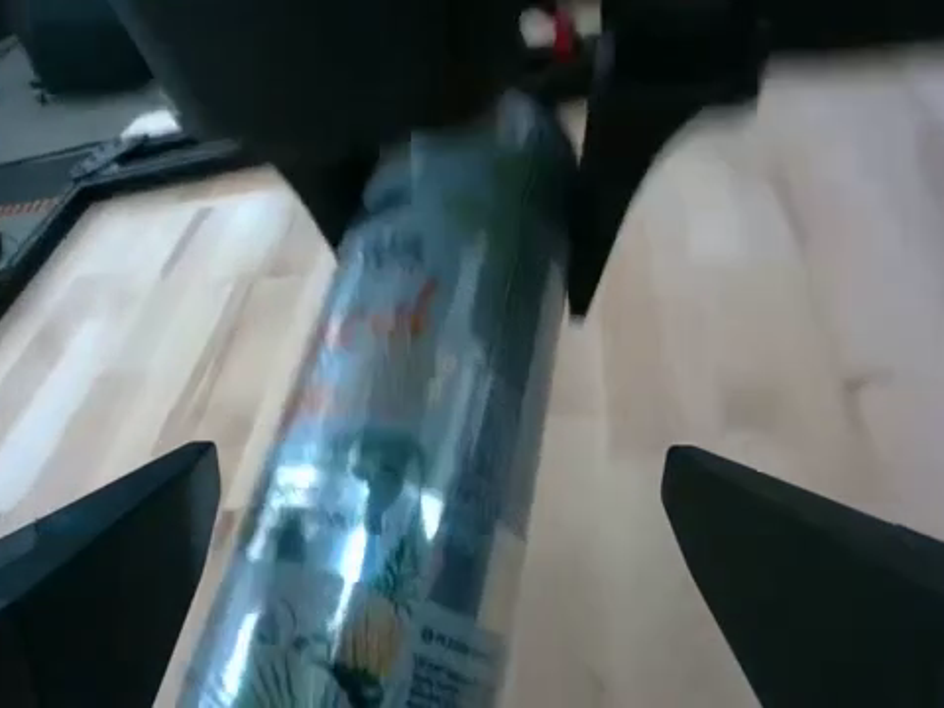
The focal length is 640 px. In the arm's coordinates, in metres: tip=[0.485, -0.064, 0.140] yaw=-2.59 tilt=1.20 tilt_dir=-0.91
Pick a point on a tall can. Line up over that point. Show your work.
Tall can: at (360, 616)
Spot straight below the gripper: (448, 482)
Error right in the picture ≈ -0.016 m
Error up in the picture ≈ -0.022 m
Picture right, in the arm's axes = (cos(yaw), sin(yaw)) = (cos(-2.59), sin(-2.59)) = (-0.852, -0.524)
Picture up, in the arm's axes = (-sin(yaw), cos(yaw)) = (0.524, -0.852)
Move = error right × picture right + error up × picture up = -0.016 × (-0.852, -0.524) + (-0.022) × (0.524, -0.852) = (0.002, 0.027) m
New position = tip + move = (0.485, -0.064) + (0.002, 0.027) = (0.487, -0.037) m
Length of the move = √(0.002² + 0.027²) = 0.027 m
Lined up already (within 0.02 m)? 0.027 ≥ 0.02, so no
